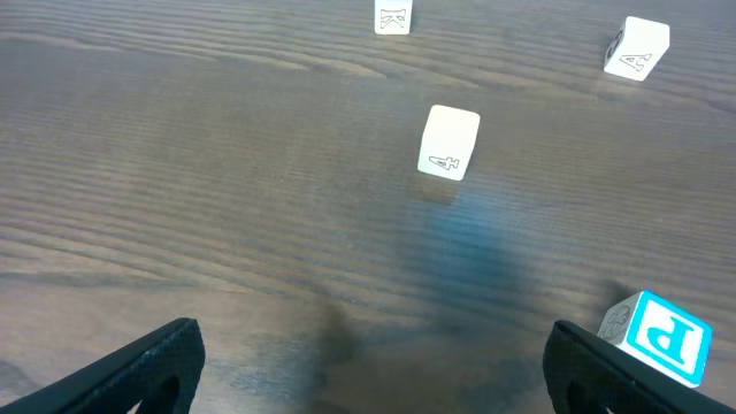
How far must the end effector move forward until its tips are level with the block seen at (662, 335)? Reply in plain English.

About 1.8 inches, forward only.

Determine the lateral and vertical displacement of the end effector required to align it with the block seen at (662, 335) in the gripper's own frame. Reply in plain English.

It's 4.9 inches to the right and 1.8 inches down in the gripper's frame.

